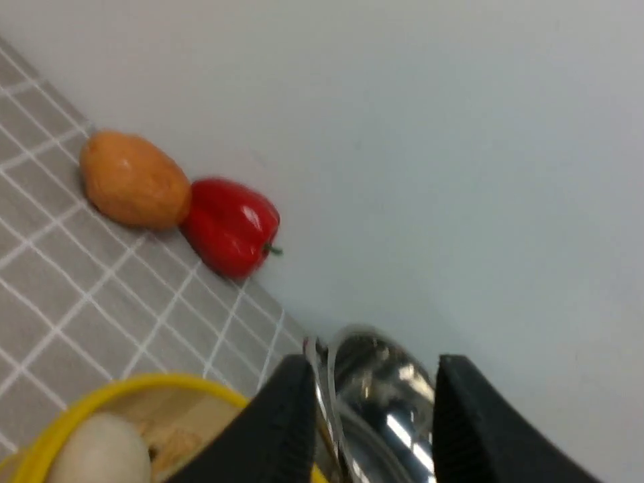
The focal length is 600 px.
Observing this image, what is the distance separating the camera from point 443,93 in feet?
1.716

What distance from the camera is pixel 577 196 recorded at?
54.6 centimetres

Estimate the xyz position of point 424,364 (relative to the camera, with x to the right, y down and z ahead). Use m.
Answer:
(0.109, 0.130, 0.631)

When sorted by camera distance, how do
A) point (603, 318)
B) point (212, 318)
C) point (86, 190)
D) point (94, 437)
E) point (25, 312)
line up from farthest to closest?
point (603, 318) > point (212, 318) > point (86, 190) > point (25, 312) > point (94, 437)

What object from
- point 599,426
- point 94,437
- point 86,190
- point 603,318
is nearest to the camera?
point 94,437

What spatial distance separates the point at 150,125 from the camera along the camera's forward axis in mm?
555

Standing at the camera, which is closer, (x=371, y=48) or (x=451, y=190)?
(x=371, y=48)

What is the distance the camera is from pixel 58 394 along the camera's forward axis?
1.116 feet

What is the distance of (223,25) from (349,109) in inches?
4.93

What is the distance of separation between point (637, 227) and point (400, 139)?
23.7 centimetres

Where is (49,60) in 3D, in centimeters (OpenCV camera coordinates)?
(-23.0, -15.4, 53.7)

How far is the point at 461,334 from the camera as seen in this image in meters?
0.614

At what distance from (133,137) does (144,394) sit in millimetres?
235

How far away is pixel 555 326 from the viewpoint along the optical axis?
599 millimetres

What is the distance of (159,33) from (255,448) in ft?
1.642

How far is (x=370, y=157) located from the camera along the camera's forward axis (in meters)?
0.552

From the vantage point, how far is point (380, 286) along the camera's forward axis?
601mm

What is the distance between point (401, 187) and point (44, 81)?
31.8 cm

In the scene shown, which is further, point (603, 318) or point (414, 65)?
point (603, 318)

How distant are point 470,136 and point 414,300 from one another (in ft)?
0.567

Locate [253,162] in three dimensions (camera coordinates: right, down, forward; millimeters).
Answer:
(-62, -72, 561)

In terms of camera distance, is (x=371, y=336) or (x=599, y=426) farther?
(x=599, y=426)

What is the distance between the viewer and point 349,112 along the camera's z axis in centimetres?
53.7
